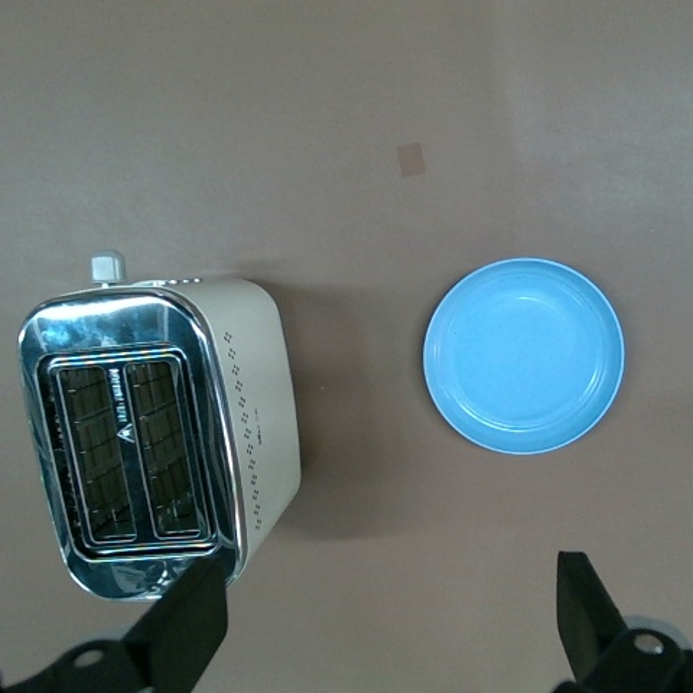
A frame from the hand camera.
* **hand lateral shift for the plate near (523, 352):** 104 mm to the right.
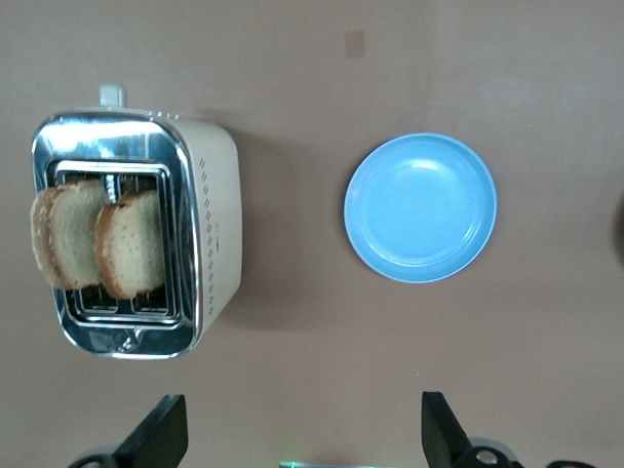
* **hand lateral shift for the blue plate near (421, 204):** 130 mm to the right.
